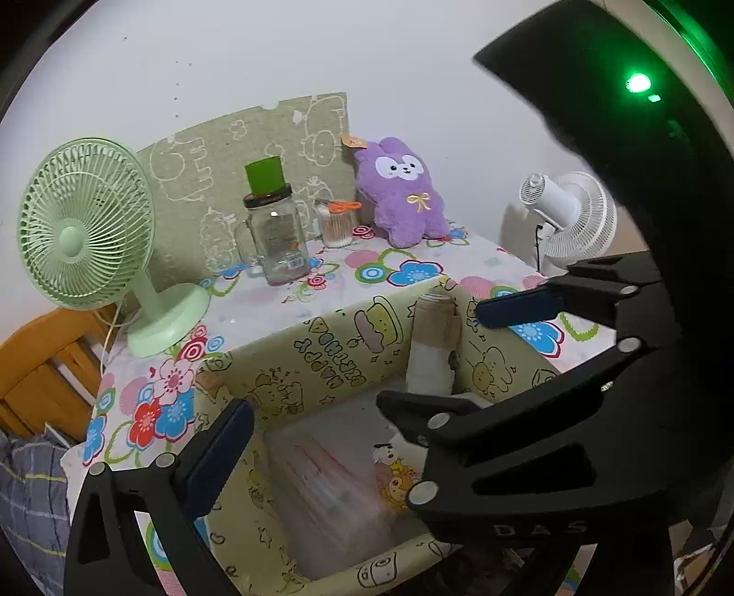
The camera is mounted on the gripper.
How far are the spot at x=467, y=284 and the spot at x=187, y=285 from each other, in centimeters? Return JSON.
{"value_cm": 45.7}
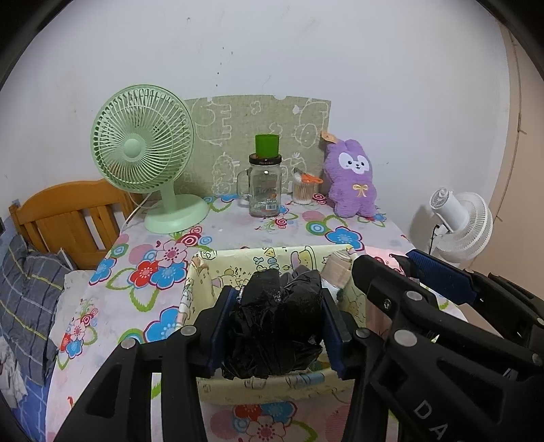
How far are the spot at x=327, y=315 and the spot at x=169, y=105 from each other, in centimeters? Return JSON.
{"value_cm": 36.4}
